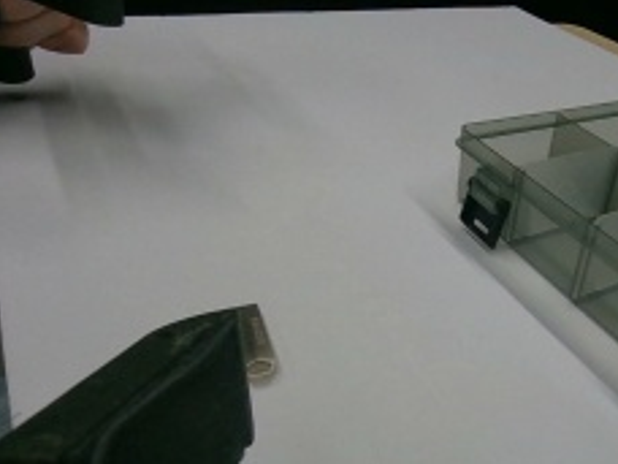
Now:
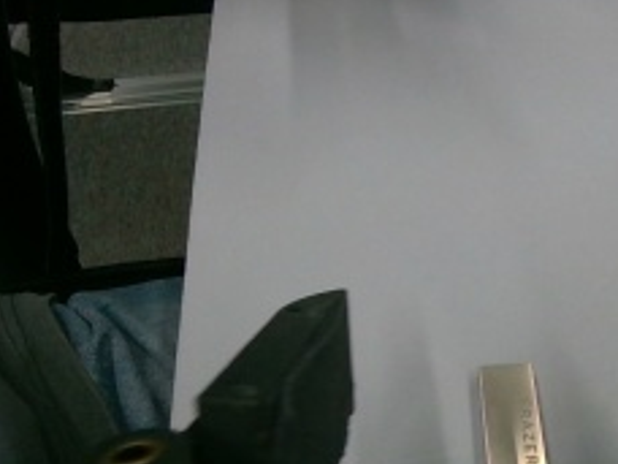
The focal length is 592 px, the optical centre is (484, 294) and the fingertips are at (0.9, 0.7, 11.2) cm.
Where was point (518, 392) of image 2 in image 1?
[252, 316]
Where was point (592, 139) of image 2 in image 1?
[288, 199]
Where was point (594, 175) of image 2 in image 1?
[291, 216]
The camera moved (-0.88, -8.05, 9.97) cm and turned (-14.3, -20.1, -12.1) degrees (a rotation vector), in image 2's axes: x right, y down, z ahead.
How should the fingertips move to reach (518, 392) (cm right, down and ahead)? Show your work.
Same point in image 1: (252, 316)
Lens distortion: small
Corrected for the turn = (252, 316) rotated by (14.3, 20.1, 12.1) degrees = (483, 143)
Shift in y = 143 − 392 = -249 px
Pixels from centre = 143 − 294 = -151 px
Depth = (focal length × move down − pixels from centre × move ahead) / shift = (592 × (-8.05) − (-151) × 9.97) / (-249) = (-4765.6 − (-1505.47)) / (-249) = -3260.13 / (-249) = 13.1 cm
Right of the camera = (x − centre x) × depth / focal length = (518 − 484) × 13.1 / 592 = 0.8 cm
Down from the camera = (y − centre y) × depth / focal length = (392 − 294) × 13.1 / 592 = 2.2 cm
From the fingertips = (right, down, depth) − fingertips = (0.8, 2.2, 13.1) − (0.9, 0.7, 11.2) = (-0.1, 1.5, 1.9) cm
Between the fingers? no
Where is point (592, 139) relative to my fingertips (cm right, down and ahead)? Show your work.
Same point in image 1: (288, 199)
Lens distortion: small
Corrected for the turn = (288, 199) rotated by (14.3, 20.1, 12.1) degrees = (536, 27)
Shift in y = 27 − 139 = -112 px
Pixels from centre = 27 − 294 = -267 px
Depth = (focal length × move down − pixels from centre × move ahead) / shift = (592 × (-8.05) − (-267) × 9.97) / (-112) = (-4765.6 − (-2661.99)) / (-112) = -2103.61 / (-112) = 18.8 cm
Right of the camera = (x − centre x) × depth / focal length = (592 − 484) × 18.8 / 592 = 3.4 cm
Down from the camera = (y − centre y) × depth / focal length = (139 − 294) × 18.8 / 592 = -4.9 cm
From the fingertips = (right, down, depth) − fingertips = (3.4, -4.9, 18.8) − (0.9, 0.7, 11.2) = (2.5, -5.6, 7.6) cm
Between the fingers? no
